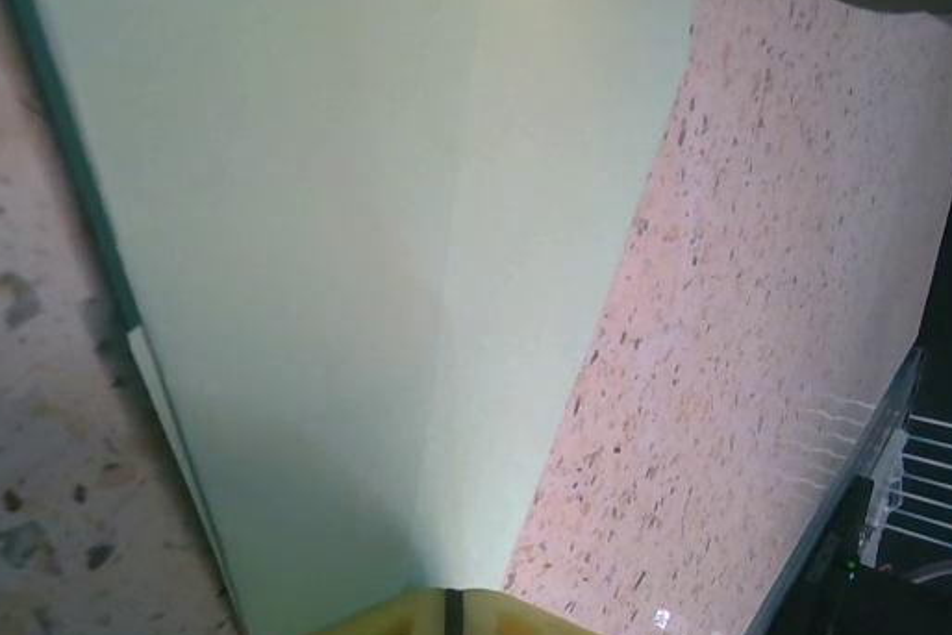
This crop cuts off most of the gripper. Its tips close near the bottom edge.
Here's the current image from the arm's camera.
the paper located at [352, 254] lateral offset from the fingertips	Left: 1.0 cm.
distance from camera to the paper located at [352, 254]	7.2 cm.
